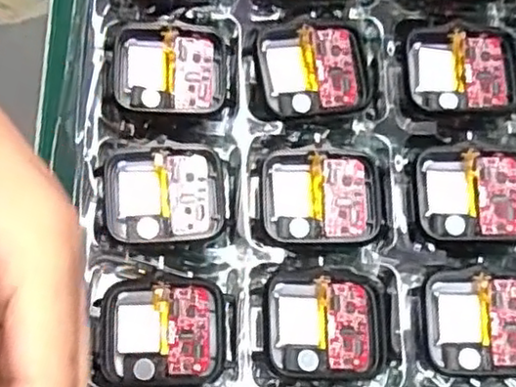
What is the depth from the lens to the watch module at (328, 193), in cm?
24.3
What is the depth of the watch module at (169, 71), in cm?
25.3
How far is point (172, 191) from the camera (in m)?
0.239
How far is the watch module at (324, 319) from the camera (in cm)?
23.1
